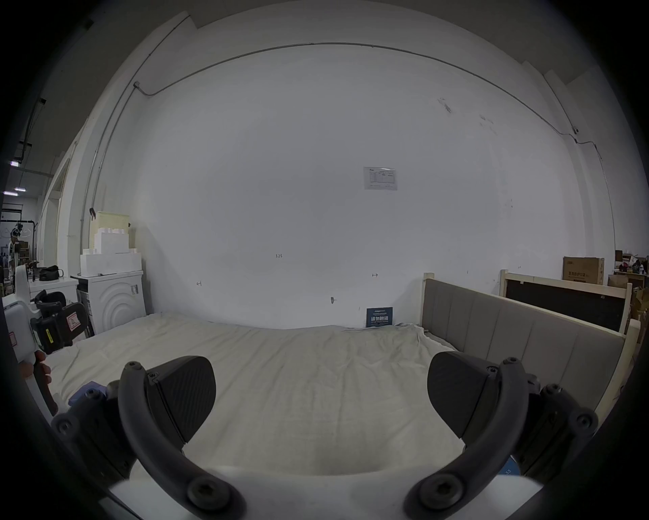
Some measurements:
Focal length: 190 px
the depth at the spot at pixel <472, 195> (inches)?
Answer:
In camera coordinates, the spot at pixel <472, 195> has a depth of 45.2 inches.
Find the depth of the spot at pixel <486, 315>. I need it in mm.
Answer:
In camera coordinates, the spot at pixel <486, 315> has a depth of 510 millimeters.
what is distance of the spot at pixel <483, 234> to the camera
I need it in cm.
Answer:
The spot at pixel <483, 234> has a depth from the camera of 115.5 centimeters.
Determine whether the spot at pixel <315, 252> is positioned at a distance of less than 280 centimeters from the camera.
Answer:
Yes
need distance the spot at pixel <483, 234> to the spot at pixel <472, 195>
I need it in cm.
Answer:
The straight-line distance between the spot at pixel <483, 234> and the spot at pixel <472, 195> is 31.8 centimeters.
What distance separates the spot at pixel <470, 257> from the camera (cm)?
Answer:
The z-distance from the camera to the spot at pixel <470, 257> is 116.6 centimeters.
